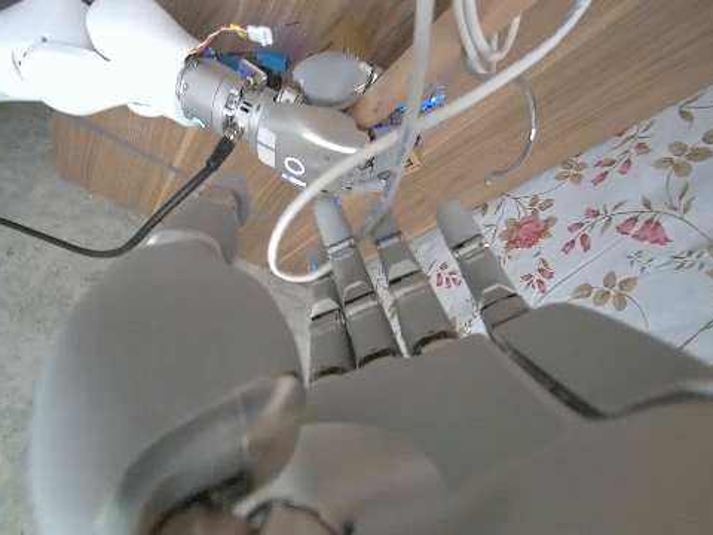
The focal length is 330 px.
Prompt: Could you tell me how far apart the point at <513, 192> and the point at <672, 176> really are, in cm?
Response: about 20.9 centimetres

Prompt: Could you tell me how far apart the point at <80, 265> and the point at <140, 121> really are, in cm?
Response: about 35.3 centimetres

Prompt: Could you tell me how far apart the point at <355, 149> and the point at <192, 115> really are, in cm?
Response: about 18.0 centimetres

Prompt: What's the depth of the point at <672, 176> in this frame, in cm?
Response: about 48.6 centimetres

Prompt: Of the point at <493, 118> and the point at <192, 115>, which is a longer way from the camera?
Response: the point at <493, 118>

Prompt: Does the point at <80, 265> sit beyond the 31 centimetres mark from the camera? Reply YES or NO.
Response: YES

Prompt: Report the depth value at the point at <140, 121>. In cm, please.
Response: about 54.7 centimetres

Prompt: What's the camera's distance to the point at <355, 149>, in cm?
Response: about 29.0 centimetres

